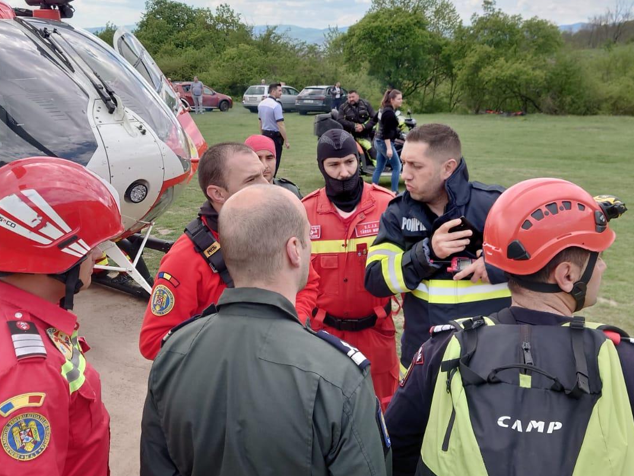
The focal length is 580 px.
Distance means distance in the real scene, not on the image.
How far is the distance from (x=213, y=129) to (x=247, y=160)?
20.3 m

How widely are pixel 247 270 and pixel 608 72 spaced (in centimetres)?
4890

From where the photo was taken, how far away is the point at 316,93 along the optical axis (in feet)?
104

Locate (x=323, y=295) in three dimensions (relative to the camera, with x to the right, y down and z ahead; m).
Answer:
(0.04, 0.33, 3.37)

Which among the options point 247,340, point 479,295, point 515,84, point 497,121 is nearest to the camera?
point 247,340

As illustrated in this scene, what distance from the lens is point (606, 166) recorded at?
608 inches

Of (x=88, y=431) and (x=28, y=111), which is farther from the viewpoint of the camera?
(x=28, y=111)

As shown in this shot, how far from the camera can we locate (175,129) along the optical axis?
5481 mm

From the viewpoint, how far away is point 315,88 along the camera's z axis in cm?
3208

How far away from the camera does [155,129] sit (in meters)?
5.26

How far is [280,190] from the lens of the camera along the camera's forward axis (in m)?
1.71

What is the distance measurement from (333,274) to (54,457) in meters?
2.00

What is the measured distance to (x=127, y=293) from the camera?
663cm

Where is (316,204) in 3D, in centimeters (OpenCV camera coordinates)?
(0, -20, 350)

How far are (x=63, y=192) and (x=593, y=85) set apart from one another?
4238 cm

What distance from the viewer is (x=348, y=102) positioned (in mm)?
11864

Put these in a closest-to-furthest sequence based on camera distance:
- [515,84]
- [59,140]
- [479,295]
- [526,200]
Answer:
1. [526,200]
2. [479,295]
3. [59,140]
4. [515,84]

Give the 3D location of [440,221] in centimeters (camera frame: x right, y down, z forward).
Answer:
(60, -8, 283)

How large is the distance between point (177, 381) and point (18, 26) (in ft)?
16.2

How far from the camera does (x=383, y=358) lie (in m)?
3.46

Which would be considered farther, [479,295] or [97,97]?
[97,97]

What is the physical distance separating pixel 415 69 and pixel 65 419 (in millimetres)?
50041

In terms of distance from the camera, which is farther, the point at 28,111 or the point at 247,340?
the point at 28,111
